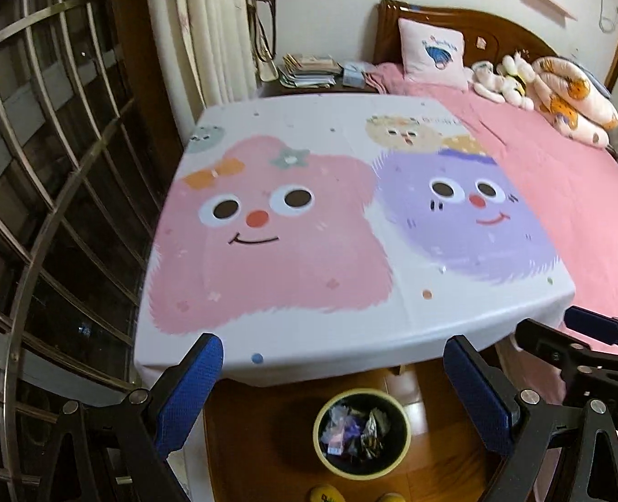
Which is the more faraway one, the spot at column 528, row 91 or the spot at column 365, row 164? Answer in a sentence.

That would be the spot at column 528, row 91.

Nearer to camera: the trash bin near column 361, row 433, or the spot at column 183, row 209? Answer in a sentence.

That's the spot at column 183, row 209.

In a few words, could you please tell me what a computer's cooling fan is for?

Preventing its components from overheating.

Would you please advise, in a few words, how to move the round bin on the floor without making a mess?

Keep it upright, gripping the rim.

what is distance of the table near column 412, row 327 to the camera
Answer in inches. Answer in a sentence.

I'd estimate 12.1 inches.

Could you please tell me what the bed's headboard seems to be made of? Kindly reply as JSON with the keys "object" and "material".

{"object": "headboard", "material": "wood"}

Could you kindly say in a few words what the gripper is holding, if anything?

Nothing; the gripper is empty.

Can you tell me which is farther away, the spot at column 402, row 171 or the spot at column 481, row 473? Answer in a sentence.

The spot at column 481, row 473 is the farther one.

